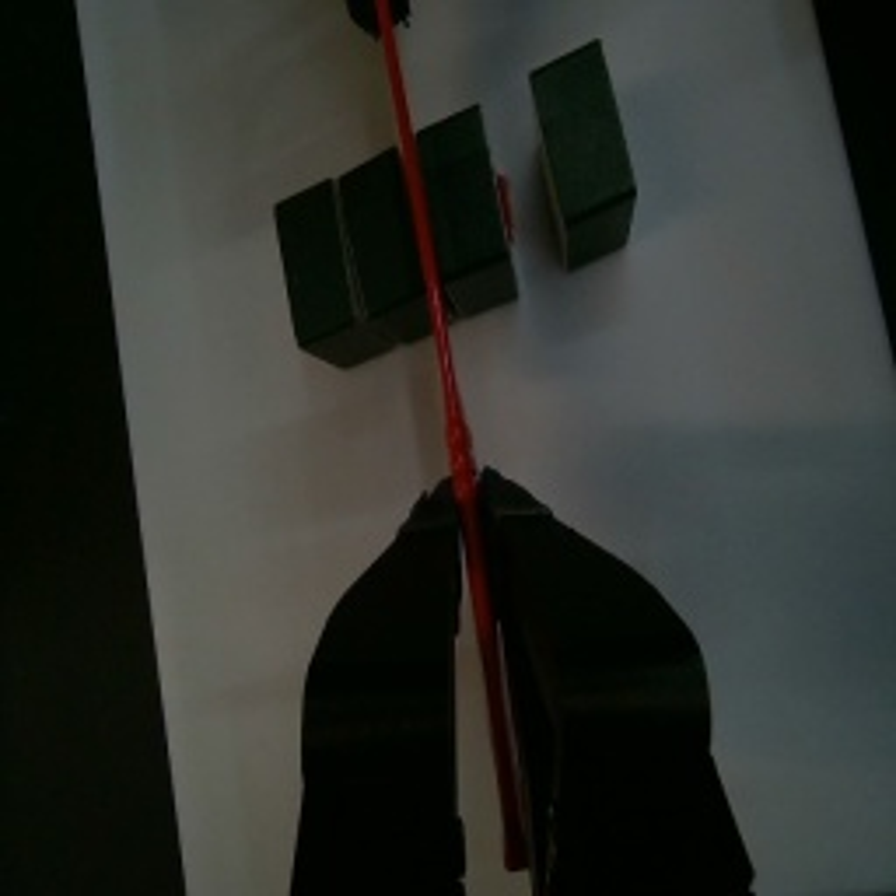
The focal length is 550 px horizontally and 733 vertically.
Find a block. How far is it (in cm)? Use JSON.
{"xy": [589, 176], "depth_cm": 15.5}
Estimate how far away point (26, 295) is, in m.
0.245
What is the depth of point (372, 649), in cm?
7.6
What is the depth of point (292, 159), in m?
0.218
